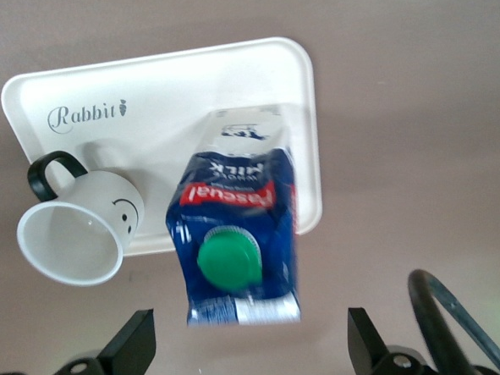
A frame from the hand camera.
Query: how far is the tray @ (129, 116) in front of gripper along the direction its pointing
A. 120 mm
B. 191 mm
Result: B. 191 mm
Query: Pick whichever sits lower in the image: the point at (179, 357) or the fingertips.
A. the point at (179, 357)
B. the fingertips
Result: A. the point at (179, 357)
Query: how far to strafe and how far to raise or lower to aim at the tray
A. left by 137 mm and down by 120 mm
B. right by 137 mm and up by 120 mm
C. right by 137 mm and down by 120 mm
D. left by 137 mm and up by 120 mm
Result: D. left by 137 mm and up by 120 mm
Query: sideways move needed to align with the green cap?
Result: Left by 12 mm
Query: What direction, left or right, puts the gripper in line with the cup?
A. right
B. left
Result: B. left
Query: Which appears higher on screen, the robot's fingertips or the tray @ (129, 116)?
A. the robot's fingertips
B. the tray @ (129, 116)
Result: B. the tray @ (129, 116)
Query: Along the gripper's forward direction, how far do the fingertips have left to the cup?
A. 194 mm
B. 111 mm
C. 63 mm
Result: A. 194 mm
